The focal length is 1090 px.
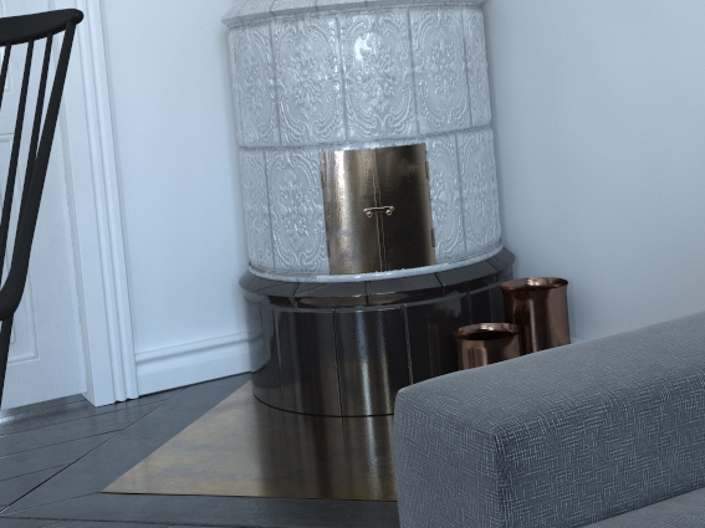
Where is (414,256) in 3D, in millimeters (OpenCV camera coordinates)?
(156, -20, 2762)

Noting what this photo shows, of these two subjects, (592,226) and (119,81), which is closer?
(592,226)

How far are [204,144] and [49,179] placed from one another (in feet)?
1.46

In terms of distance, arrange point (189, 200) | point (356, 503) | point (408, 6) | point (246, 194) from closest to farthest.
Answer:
point (356, 503)
point (408, 6)
point (246, 194)
point (189, 200)

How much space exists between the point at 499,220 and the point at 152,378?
3.53ft

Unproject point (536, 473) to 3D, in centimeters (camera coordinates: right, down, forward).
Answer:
(19, 21, 115)

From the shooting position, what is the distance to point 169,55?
3114 mm

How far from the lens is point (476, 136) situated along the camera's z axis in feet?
9.33

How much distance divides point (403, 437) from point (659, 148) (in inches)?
56.0

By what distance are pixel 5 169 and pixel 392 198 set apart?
3.57ft

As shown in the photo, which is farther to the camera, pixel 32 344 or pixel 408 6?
pixel 32 344

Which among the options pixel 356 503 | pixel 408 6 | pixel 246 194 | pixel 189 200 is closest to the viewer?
pixel 356 503

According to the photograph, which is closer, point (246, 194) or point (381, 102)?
point (381, 102)

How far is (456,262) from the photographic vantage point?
2.81m

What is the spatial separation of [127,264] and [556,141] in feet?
4.09

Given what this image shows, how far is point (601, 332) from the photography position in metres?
2.79

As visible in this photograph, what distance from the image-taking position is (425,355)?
2776mm

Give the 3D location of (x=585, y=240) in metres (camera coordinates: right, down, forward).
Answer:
(0.59, -0.06, 2.78)

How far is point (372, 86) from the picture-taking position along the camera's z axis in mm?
2671

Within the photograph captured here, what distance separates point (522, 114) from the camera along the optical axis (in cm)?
292

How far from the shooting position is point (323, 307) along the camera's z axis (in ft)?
9.09

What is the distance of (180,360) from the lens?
323 centimetres

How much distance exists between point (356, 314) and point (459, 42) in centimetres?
74
